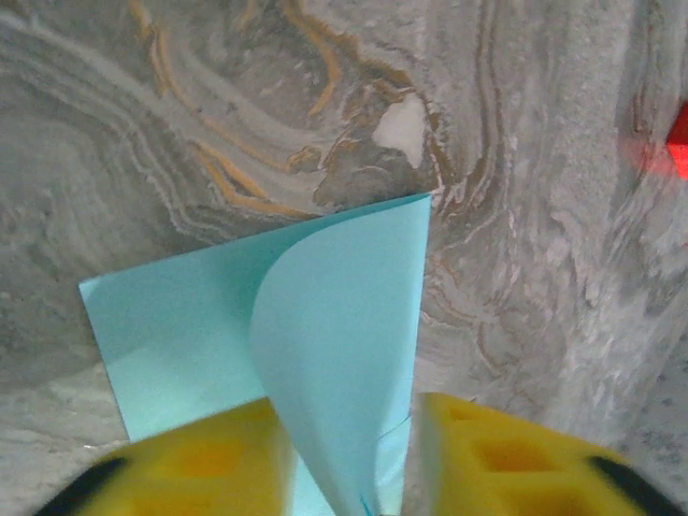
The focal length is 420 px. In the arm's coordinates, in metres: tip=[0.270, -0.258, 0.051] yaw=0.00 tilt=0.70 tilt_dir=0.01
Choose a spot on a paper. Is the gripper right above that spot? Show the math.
Paper: at (297, 314)
Spot straight below the gripper: (279, 348)
Offset right in the picture ≈ 0.007 m
Offset up in the picture ≈ 0.008 m
Picture right, in the arm's axes = (cos(yaw), sin(yaw)) = (cos(0.00), sin(0.00)) = (1.000, 0.000)
Picture up, in the arm's axes = (-sin(yaw), cos(yaw)) = (0.000, 1.000)
Move = offset right * picture right + offset up * picture up = 0.007 * (1.000, 0.000) + 0.008 * (0.000, 1.000) = (0.007, 0.008) m
New position = tip + move = (0.270, -0.258) + (0.007, 0.008) = (0.277, -0.250) m
Distance to move = sqrt(0.007^2 + 0.008^2) = 0.011 m
Lined up (within 0.02 m)? 0.011 < 0.02, so yes
